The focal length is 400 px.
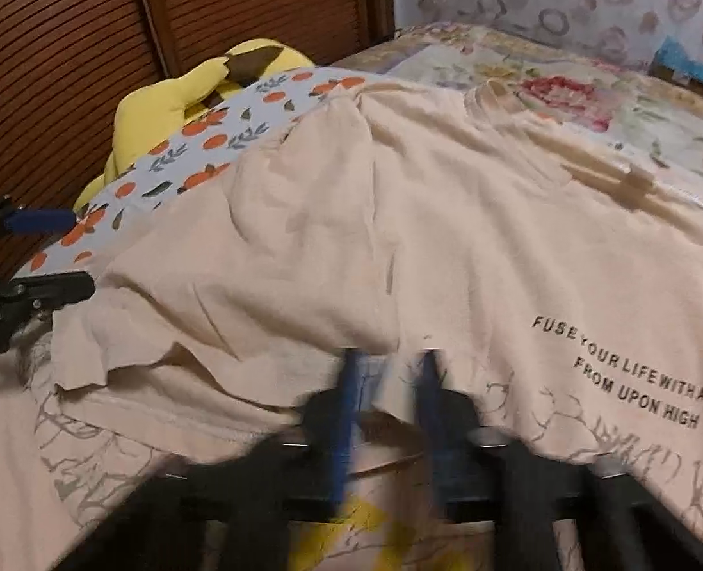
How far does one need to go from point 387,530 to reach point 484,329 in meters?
0.082

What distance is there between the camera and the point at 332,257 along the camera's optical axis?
6.68 inches

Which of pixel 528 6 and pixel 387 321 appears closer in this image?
pixel 387 321

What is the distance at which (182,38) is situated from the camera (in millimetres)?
667

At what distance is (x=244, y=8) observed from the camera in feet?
2.451

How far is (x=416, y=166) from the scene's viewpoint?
211mm

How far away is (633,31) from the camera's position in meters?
1.171

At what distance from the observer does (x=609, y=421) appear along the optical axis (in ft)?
0.372

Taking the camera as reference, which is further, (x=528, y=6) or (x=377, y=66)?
(x=528, y=6)

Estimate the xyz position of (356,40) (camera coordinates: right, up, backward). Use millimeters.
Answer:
(2, 783, -1102)

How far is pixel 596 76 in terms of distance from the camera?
2.842 feet

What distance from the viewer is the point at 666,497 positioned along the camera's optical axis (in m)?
0.090

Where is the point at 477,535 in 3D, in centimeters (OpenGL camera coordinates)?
(3.7, -7.9, -10.2)

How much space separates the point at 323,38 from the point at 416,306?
1.104 m

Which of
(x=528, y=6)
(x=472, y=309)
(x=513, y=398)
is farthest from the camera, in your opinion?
(x=528, y=6)

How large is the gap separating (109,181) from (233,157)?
13.76 inches

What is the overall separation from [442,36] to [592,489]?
4.278 ft
